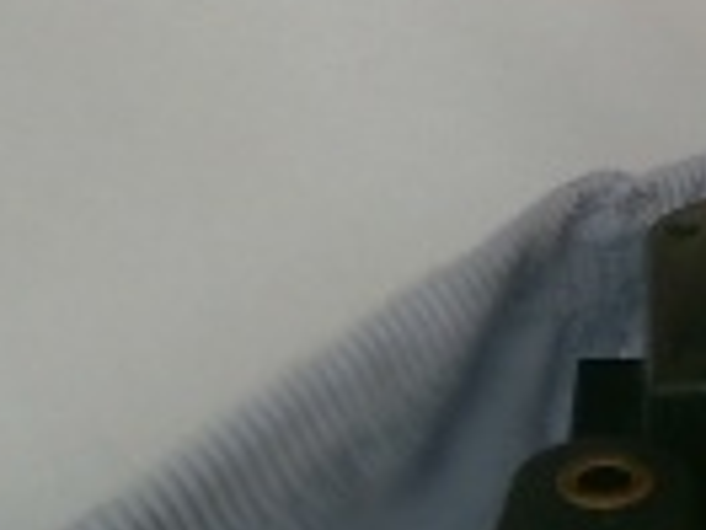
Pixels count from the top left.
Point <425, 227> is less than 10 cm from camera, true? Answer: No
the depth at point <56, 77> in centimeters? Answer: 26.7 cm
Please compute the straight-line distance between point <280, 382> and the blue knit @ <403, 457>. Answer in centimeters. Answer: 2.5 cm
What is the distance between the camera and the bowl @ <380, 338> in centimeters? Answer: Not in the image
